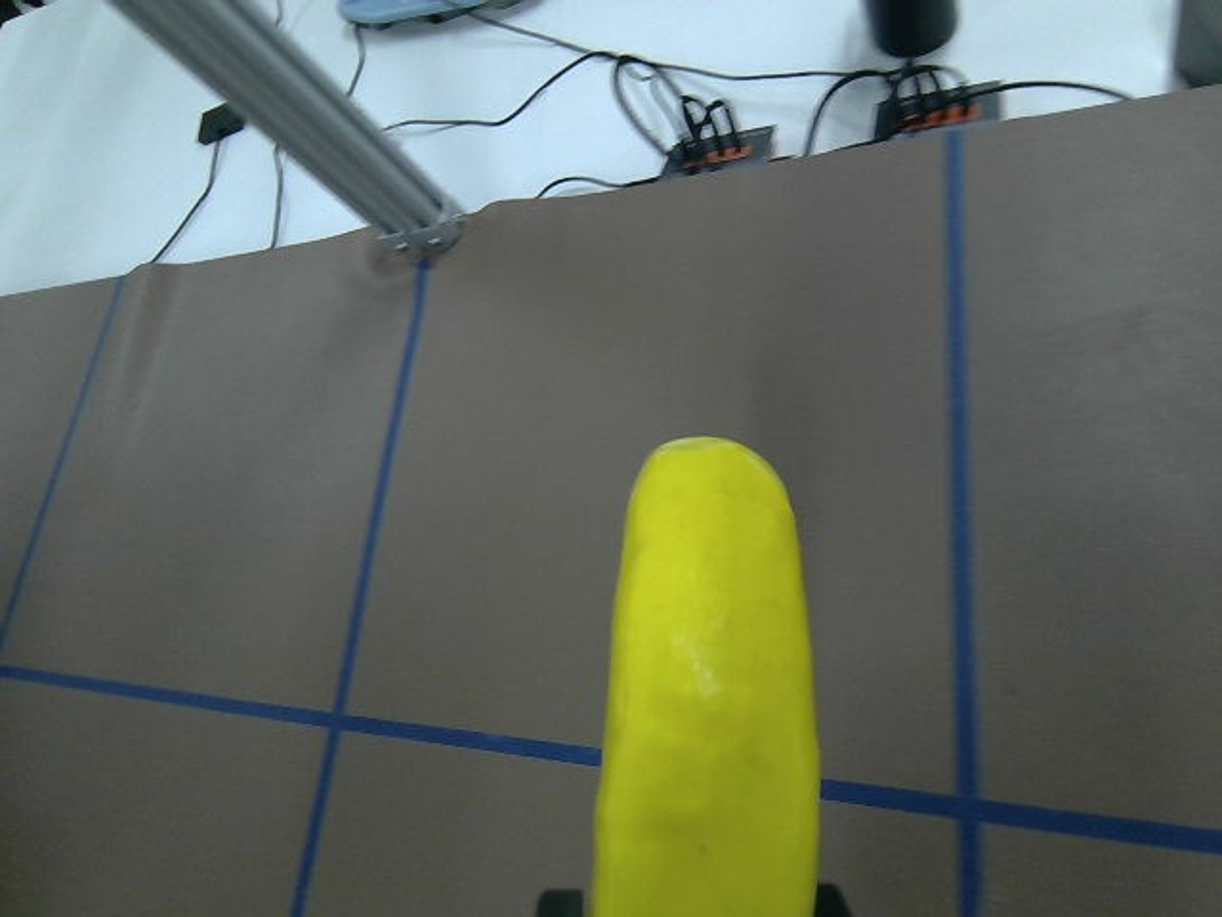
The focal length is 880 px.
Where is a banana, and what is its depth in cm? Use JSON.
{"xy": [707, 816], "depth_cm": 12.8}
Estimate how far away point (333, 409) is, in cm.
69.9
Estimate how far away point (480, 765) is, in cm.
53.6
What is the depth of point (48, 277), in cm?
116.9
